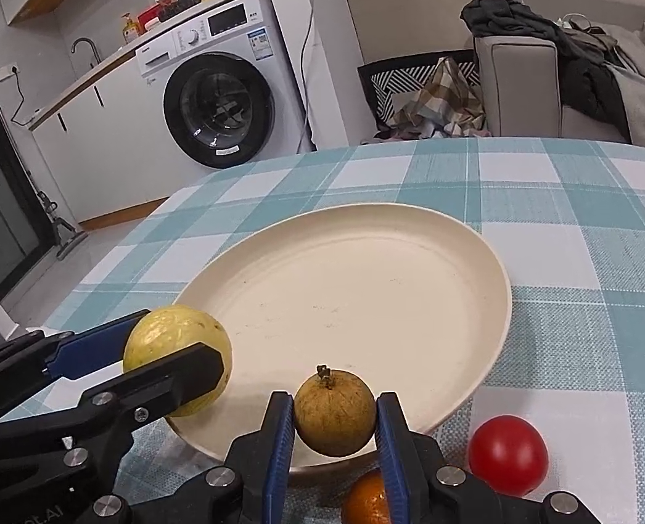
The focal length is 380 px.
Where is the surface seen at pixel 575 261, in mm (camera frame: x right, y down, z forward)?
(160, -5, 203)

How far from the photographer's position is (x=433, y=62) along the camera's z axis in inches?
56.43

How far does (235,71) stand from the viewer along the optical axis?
3.871ft

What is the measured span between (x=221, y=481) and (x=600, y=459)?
143 mm

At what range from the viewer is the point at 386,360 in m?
0.179

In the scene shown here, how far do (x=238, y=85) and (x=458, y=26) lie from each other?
3.132ft

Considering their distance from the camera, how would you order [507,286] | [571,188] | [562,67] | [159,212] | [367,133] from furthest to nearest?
[367,133]
[562,67]
[159,212]
[571,188]
[507,286]

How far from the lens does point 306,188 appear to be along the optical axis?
0.397m

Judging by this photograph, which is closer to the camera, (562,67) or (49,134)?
(562,67)

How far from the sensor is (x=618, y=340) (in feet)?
0.483

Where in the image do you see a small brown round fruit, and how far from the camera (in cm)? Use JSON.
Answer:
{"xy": [335, 420], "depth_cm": 10.2}

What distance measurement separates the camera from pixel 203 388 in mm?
131

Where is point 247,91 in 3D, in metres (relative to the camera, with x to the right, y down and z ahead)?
(-0.271, -0.626, 1.261)

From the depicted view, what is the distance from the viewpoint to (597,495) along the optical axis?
95 mm

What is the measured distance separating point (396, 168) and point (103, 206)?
6.755 ft

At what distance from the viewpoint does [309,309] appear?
0.745 feet

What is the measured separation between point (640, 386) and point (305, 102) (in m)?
1.319

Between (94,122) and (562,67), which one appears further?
(94,122)
